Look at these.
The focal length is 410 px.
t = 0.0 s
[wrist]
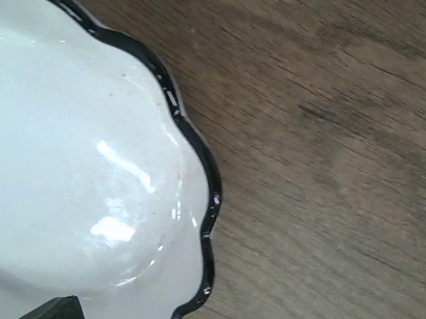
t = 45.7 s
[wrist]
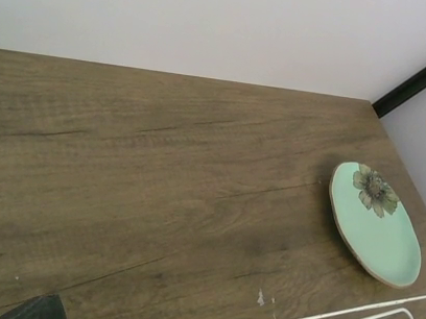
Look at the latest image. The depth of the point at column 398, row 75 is 0.775 meters.
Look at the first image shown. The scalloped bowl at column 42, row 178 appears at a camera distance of 0.172 meters.
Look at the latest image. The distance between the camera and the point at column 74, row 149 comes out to 0.383 meters.
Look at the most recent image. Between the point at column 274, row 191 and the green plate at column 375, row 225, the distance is 0.198 meters.
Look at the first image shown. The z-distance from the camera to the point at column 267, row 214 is 0.167 meters.
